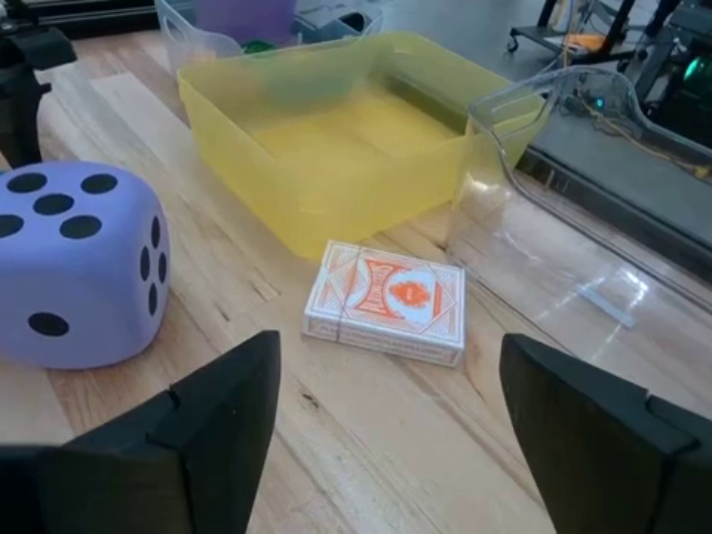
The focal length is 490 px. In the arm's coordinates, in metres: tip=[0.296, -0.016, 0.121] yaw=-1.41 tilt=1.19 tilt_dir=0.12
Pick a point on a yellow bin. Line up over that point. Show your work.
Yellow bin: at (328, 120)
Going straight down, the gripper lands: below the image
Error right in the image ≈ -0.018 m
Error up in the image ≈ 0.376 m
Image right, in the arm's axes = (cos(yaw), sin(yaw)) = (cos(-1.41), sin(-1.41)) = (0.160, -0.987)
Image up, in the arm's axes = (-sin(yaw), cos(yaw)) = (0.987, 0.160)
Move = error right * image right + error up * image up = -0.018 * (0.160, -0.987) + 0.376 * (0.987, 0.160) = (0.368, 0.078) m
Target = tip + move = (0.296, -0.016) + (0.368, 0.078) = (0.664, 0.062) m
Length of the move = sqrt(0.368^2 + 0.078^2) = 0.376 m
Already lined up (within 0.02 m)? 0.376 >= 0.02, so no
